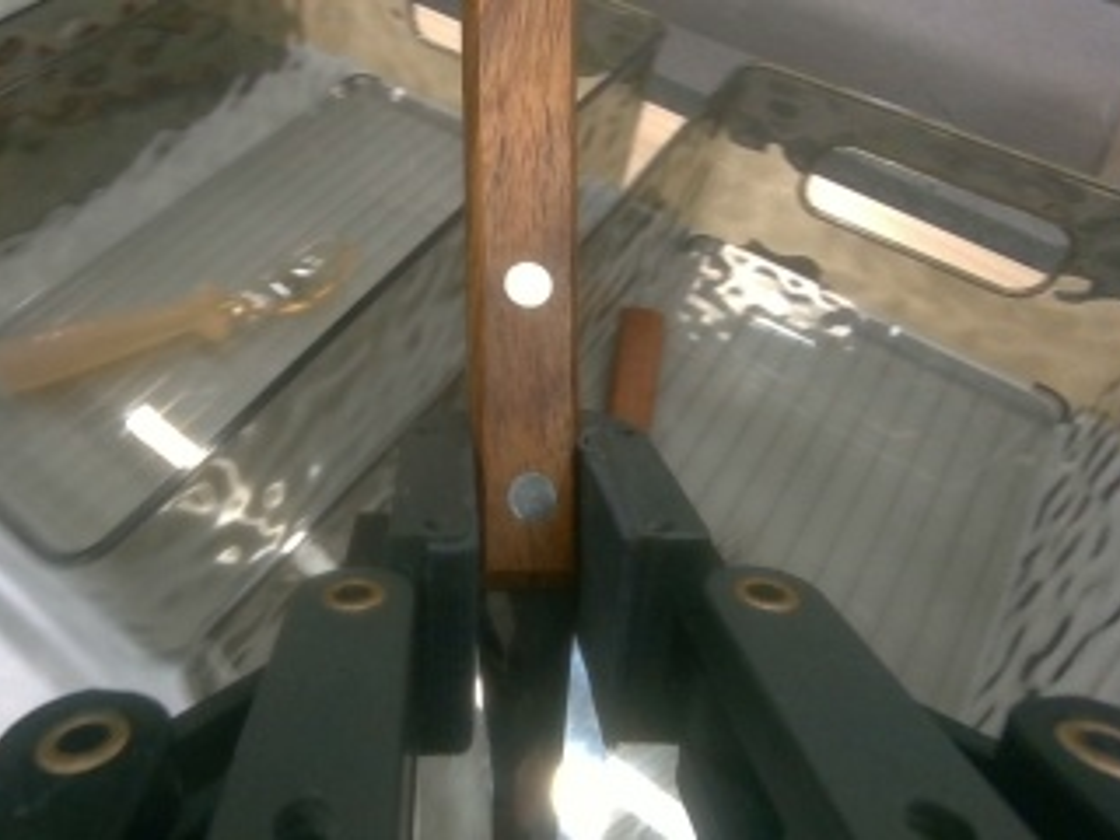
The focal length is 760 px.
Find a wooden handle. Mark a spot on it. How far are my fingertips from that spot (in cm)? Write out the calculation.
Where the fingertips would meet: at (510, 464), depth ≈ 11.2 cm
Wooden handle: at (509, 334), depth ≈ 8.4 cm
Ahead = object depth - fingertip depth = 8.4 - 11.2 = -2.8 cm
Right of the fingertips ≈ -0.2 cm
Down from the fingertips ≈ -1.6 cm
Total distance = √(ahead² + right² + down²) = √((-2.8)² + (-0.2)² + (-1.6)²) = 3.2 cm
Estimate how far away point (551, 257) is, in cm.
8.4
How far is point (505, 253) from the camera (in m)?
0.084
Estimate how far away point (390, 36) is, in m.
0.349
